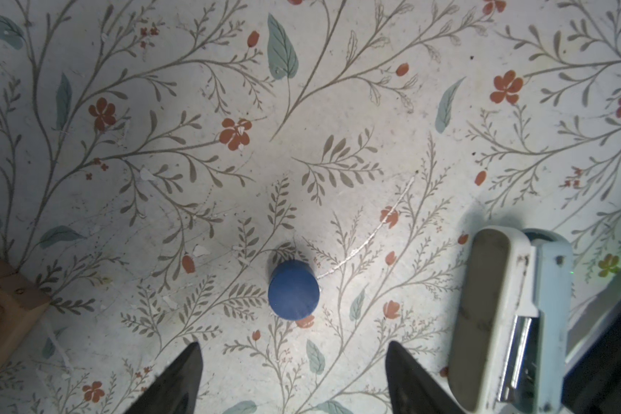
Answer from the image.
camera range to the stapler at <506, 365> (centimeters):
13.5
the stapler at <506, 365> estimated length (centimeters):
9.6
